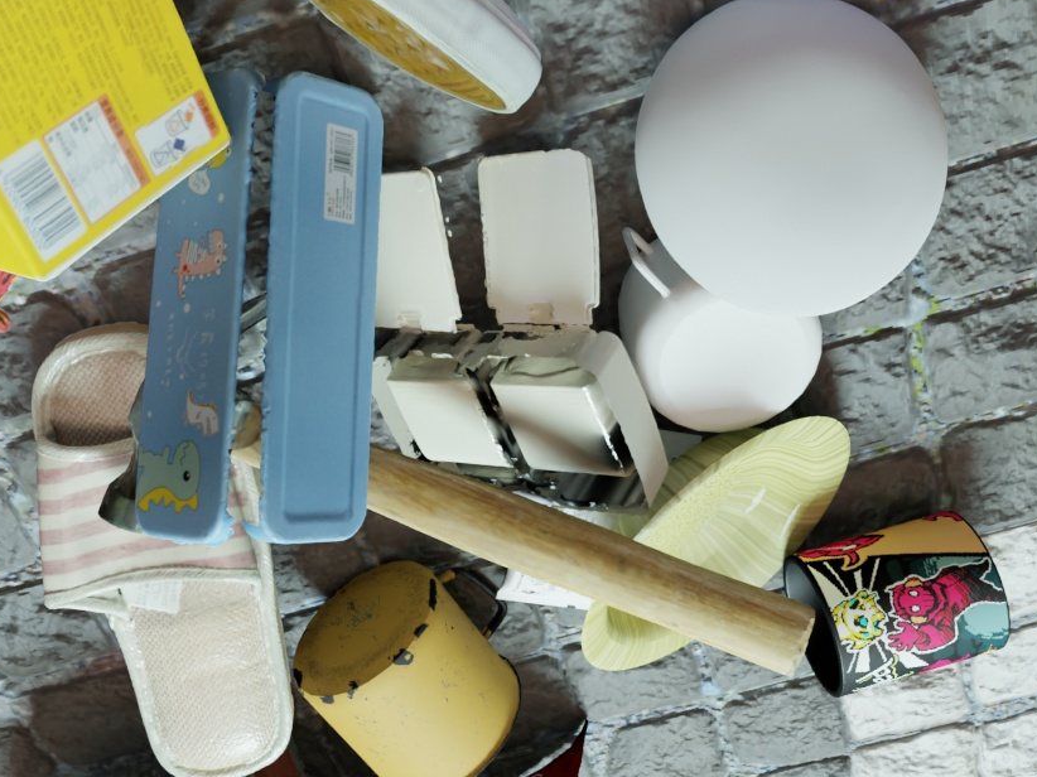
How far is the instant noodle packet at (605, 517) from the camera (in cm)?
66.3
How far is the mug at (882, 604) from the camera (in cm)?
68.1
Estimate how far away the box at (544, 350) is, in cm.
56.4
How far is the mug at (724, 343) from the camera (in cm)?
57.5
